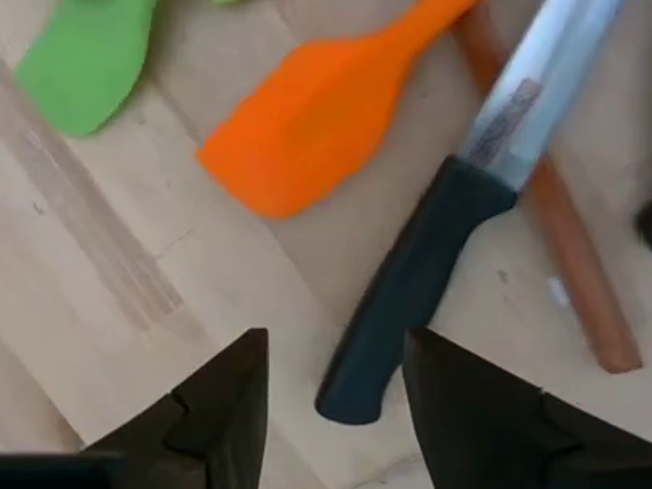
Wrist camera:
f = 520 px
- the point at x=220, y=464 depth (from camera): 6 cm
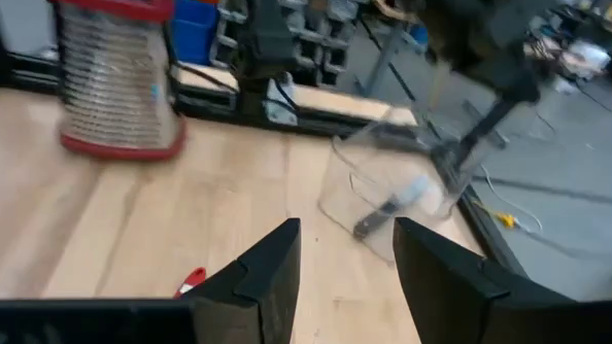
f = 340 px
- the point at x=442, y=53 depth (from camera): 31 cm
